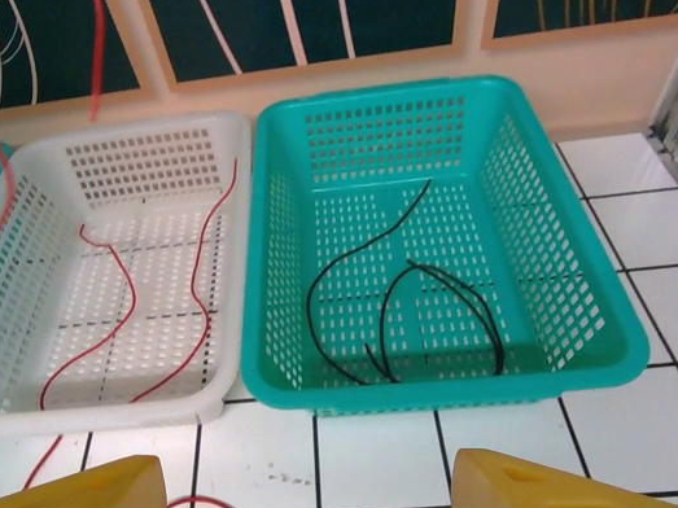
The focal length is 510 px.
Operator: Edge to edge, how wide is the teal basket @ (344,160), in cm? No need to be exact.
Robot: about 26 cm
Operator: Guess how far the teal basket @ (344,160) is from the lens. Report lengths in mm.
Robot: about 574 mm
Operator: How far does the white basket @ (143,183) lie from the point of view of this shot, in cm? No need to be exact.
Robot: about 59 cm
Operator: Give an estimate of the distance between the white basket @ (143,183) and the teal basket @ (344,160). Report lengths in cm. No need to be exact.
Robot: about 23 cm
